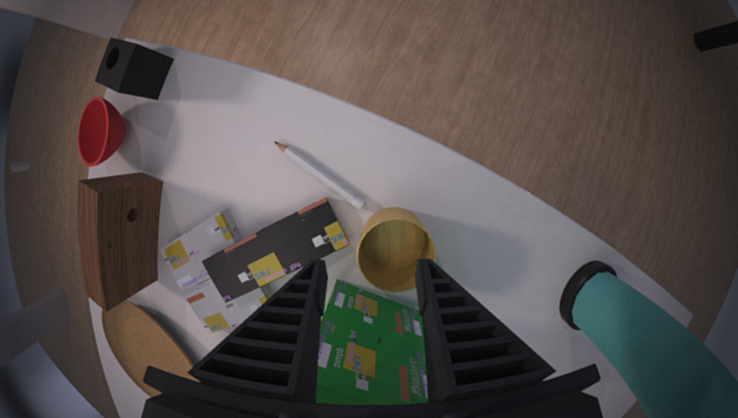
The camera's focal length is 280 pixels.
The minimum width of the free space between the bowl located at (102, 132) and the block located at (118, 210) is 0.036 m.
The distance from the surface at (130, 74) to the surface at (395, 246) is 0.328 m.
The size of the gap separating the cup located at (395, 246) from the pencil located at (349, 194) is 0.012 m.
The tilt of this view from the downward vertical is 10°.
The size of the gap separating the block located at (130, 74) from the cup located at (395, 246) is 0.285 m.
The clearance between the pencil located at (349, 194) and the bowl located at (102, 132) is 0.212 m.
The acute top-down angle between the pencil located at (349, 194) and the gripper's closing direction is 37°.
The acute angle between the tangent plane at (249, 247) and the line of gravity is 80°.
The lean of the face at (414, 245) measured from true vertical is 90°.
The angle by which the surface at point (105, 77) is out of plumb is 90°.
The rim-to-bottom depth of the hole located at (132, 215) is 0.016 m.
